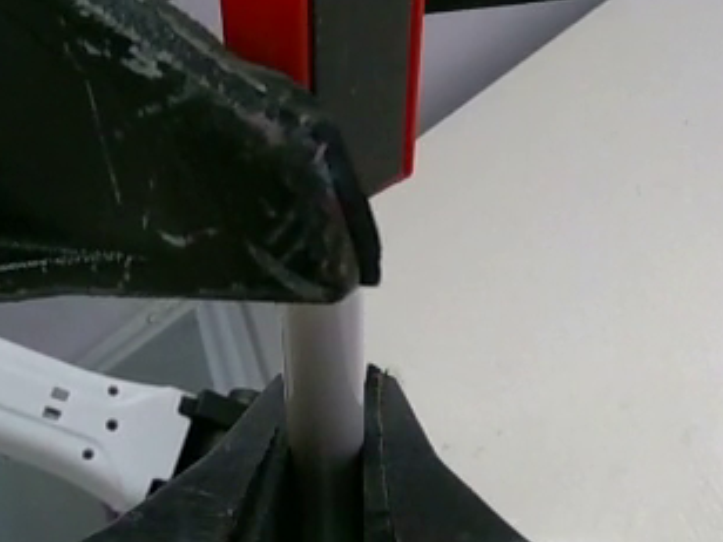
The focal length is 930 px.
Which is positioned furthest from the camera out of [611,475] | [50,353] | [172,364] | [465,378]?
[50,353]

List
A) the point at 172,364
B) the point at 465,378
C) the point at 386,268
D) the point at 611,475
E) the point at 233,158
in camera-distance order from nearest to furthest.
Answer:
the point at 233,158 → the point at 611,475 → the point at 465,378 → the point at 386,268 → the point at 172,364

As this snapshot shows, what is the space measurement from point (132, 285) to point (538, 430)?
0.498 m

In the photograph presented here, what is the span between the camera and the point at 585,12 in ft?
2.388

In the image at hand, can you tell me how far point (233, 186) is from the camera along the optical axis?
0.062 metres

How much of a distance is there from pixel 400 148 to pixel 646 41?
0.638 metres

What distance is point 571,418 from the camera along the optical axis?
1.776 ft

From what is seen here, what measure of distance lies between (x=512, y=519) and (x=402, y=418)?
435mm

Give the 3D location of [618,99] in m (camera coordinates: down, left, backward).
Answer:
(-0.121, -0.182, -0.652)

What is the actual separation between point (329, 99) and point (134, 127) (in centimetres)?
1.6

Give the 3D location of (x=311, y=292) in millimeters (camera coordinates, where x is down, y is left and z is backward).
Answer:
(1, 4, -65)

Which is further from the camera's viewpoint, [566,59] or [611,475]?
[566,59]

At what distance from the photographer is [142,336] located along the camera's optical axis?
797 millimetres

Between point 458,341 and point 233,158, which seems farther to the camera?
point 458,341

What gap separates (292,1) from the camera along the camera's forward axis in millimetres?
67

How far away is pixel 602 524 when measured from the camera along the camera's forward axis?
19.62 inches

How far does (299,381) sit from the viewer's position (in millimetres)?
102

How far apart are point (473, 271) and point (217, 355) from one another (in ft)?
0.730

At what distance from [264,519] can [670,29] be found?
2.131 ft

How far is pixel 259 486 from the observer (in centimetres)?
9.6

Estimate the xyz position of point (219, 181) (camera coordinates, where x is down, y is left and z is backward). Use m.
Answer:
(-0.006, 0.010, -0.062)

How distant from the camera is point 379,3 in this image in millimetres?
71

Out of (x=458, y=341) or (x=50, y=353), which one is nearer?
(x=458, y=341)
